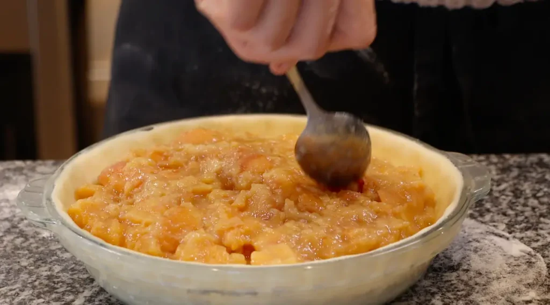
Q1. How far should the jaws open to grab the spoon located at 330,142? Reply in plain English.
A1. A gripper closing on the spoon located at 330,142 needs an opening of about 44 millimetres.

